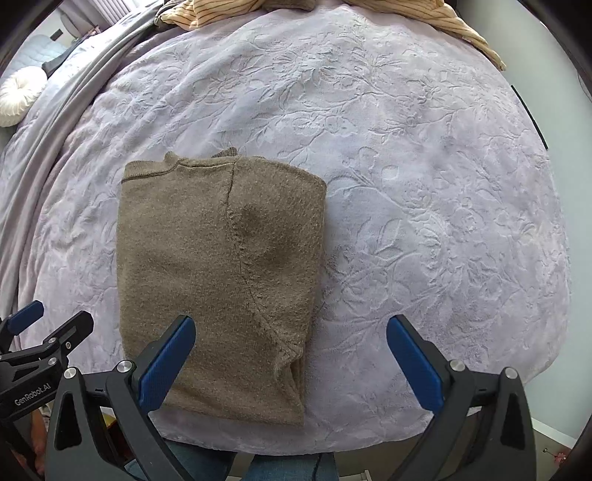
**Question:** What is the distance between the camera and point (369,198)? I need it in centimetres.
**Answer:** About 22.5 cm from the camera.

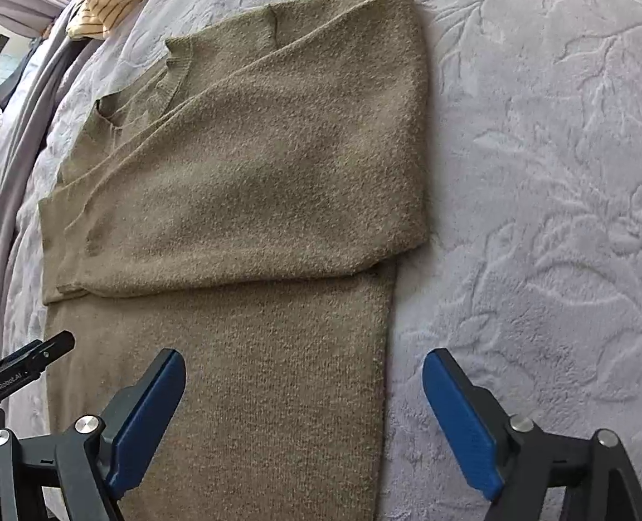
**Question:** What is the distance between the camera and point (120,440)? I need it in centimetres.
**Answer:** About 6.3 cm from the camera.

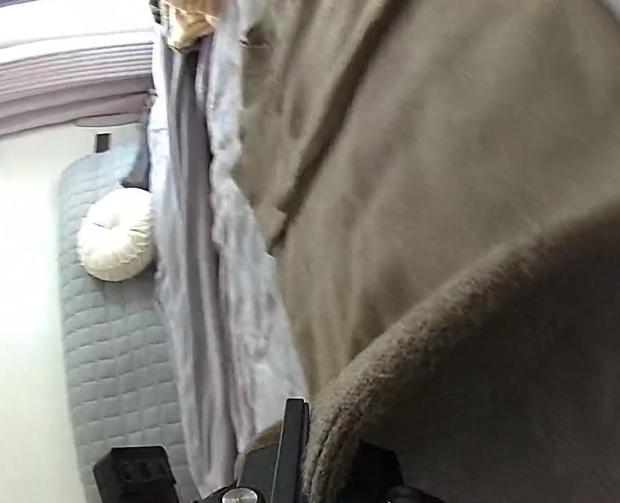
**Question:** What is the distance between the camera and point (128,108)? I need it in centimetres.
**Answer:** About 234.1 cm from the camera.

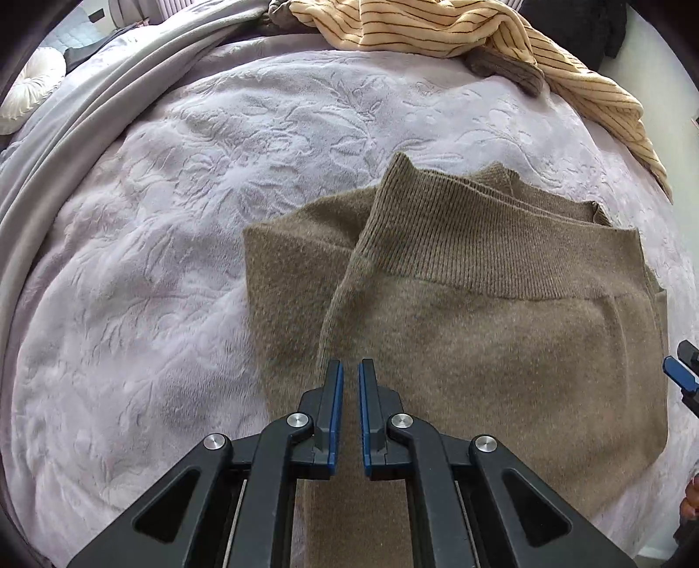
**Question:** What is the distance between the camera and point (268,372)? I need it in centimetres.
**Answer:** About 13.8 cm from the camera.

